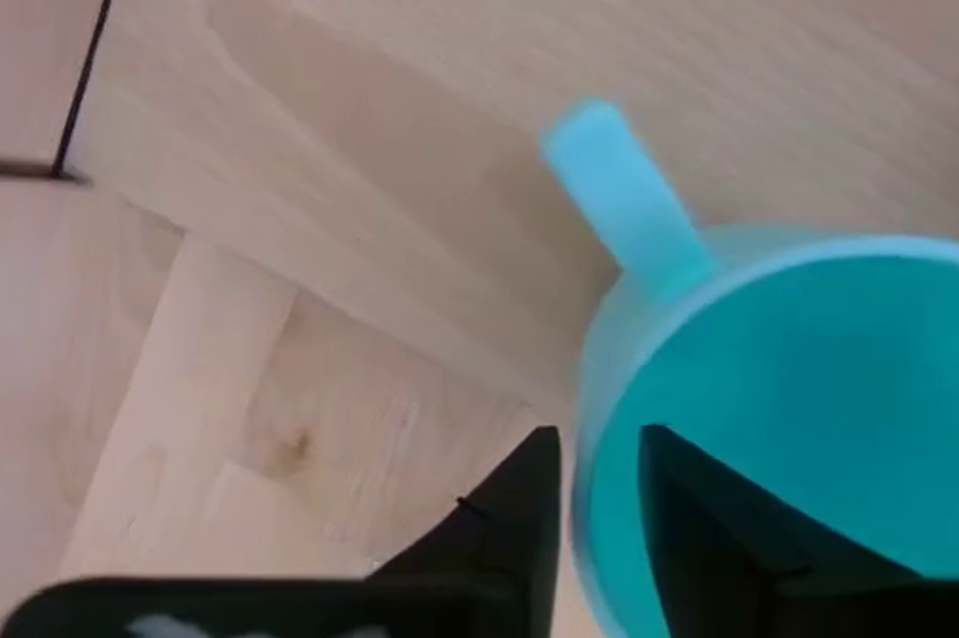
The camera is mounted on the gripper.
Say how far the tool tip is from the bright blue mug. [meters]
Looks like 0.069 m.
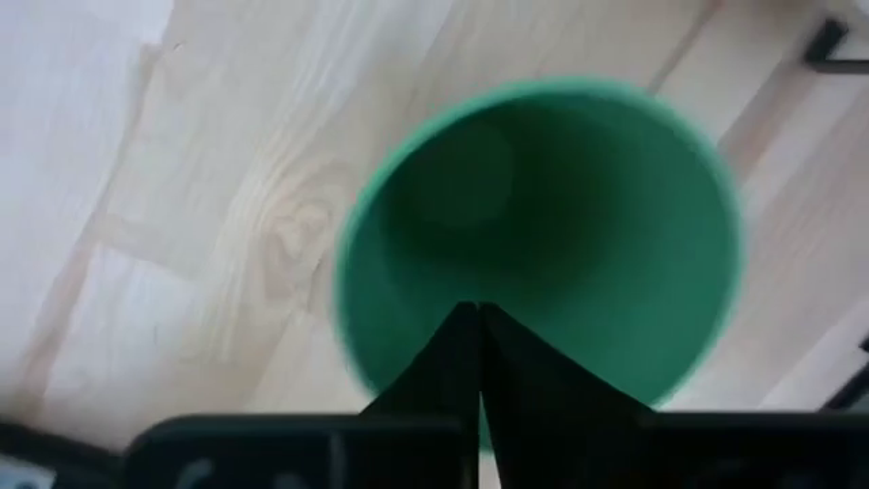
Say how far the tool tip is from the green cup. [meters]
Looks like 0.085 m.
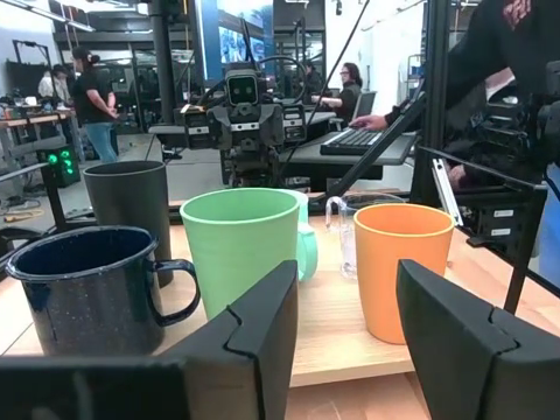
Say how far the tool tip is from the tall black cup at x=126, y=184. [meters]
Looks like 0.305 m.
